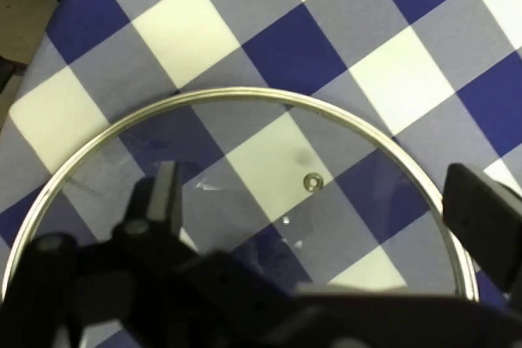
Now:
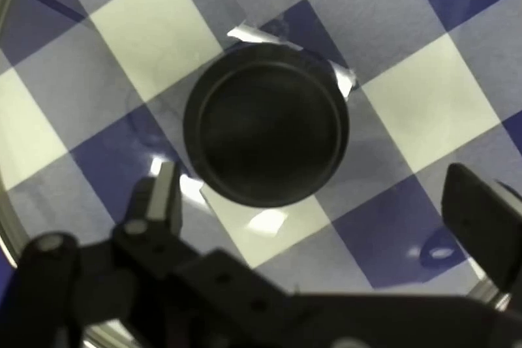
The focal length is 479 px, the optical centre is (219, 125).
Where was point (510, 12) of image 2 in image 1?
[424, 228]
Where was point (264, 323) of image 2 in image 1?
on the gripper
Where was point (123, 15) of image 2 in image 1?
hidden
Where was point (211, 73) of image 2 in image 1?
hidden
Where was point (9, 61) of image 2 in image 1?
hidden
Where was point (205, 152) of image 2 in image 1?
out of view
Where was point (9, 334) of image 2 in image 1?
on the gripper
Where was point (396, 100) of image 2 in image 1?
hidden
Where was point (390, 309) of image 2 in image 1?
on the gripper
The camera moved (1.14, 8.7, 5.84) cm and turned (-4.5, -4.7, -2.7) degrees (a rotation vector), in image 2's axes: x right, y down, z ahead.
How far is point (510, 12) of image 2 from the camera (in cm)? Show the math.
Same point in image 1: (424, 228)
Lens distortion: small
Corrected for the turn = (424, 228) rotated by (4.5, 4.7, 2.7) degrees = (464, 203)
Parallax in y = 203 − 12 = 191 px
Pixels from centre = 203 − 125 = 78 px
Depth = (focal length × move down − pixels from centre × move ahead) ÷ parallax = (479 × 8.7 − 78 × 5.84) ÷ 191 = (4167.3 − 455.52) ÷ 191 = 3711.78 ÷ 191 = 19.4 cm
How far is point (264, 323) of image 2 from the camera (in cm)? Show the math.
Same point in image 1: it moves with the camera, so can't triangulate
Depth by eye ≈ 8.0 cm
